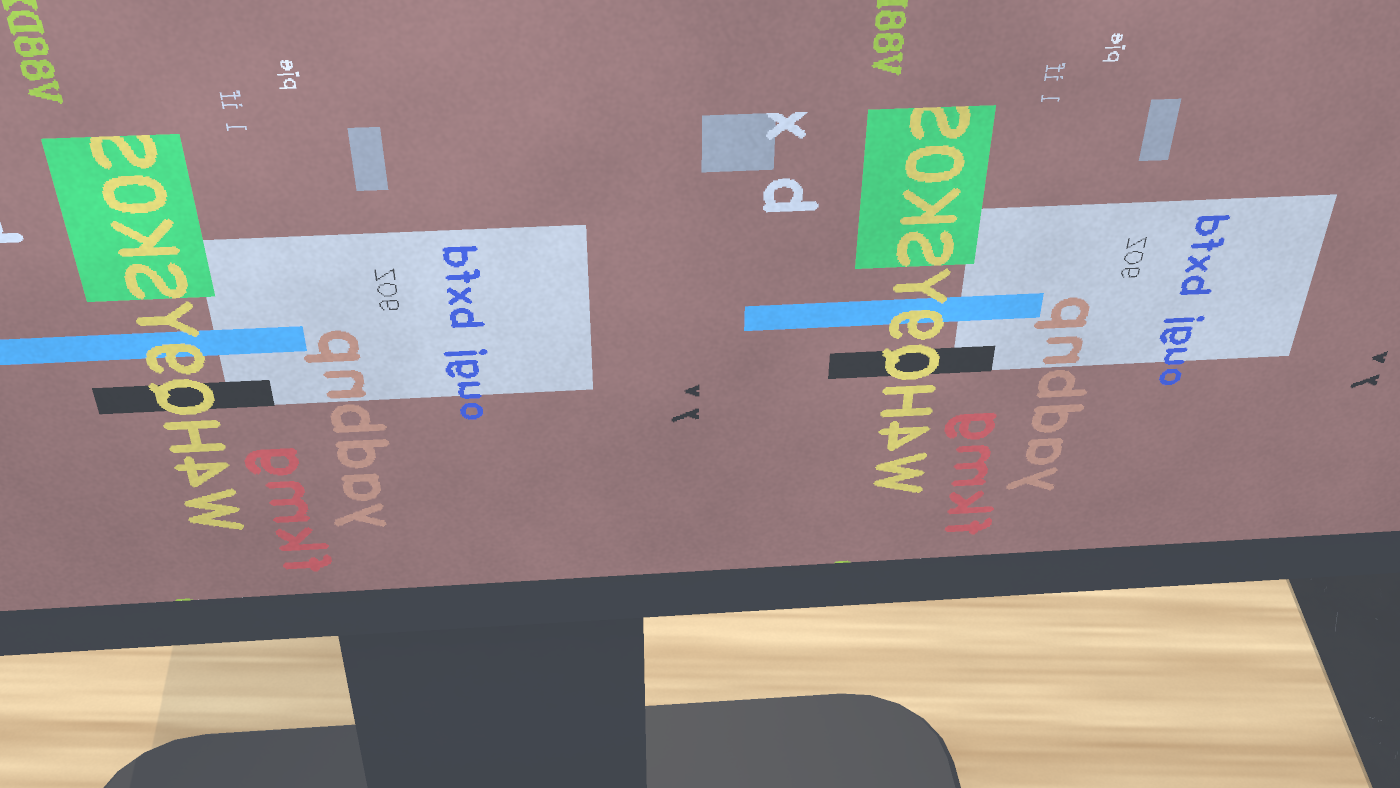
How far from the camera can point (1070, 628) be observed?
0.454m

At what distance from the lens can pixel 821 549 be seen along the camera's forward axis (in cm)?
26.4

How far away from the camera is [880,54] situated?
20.9 centimetres

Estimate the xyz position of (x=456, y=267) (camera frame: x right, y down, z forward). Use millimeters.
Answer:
(-35, -18, 223)

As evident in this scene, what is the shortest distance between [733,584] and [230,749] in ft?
0.641

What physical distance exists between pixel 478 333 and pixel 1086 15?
97mm

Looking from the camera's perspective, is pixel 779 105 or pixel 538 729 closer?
pixel 779 105

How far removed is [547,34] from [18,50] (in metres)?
0.067

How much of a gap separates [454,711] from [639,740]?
37 mm

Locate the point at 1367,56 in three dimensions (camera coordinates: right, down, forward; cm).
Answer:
(9.2, -4.7, 21.5)

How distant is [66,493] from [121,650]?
0.220 m

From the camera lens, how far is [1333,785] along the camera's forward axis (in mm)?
410

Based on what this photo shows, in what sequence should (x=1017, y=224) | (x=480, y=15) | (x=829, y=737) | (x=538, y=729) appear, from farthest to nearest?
1. (x=829, y=737)
2. (x=538, y=729)
3. (x=1017, y=224)
4. (x=480, y=15)

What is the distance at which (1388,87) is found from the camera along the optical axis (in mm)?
219

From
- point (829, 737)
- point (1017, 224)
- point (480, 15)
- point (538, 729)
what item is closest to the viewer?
point (480, 15)

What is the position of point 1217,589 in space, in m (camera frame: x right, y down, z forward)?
(0.155, 0.059, 0.467)

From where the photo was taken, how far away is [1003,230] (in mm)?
228

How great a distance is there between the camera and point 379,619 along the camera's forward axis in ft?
0.872

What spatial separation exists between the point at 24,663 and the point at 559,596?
0.244 m

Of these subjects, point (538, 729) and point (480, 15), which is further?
point (538, 729)

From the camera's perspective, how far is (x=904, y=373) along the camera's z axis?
9.55 inches

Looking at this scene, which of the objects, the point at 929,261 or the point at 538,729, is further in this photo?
the point at 538,729

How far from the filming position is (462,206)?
8.55 inches
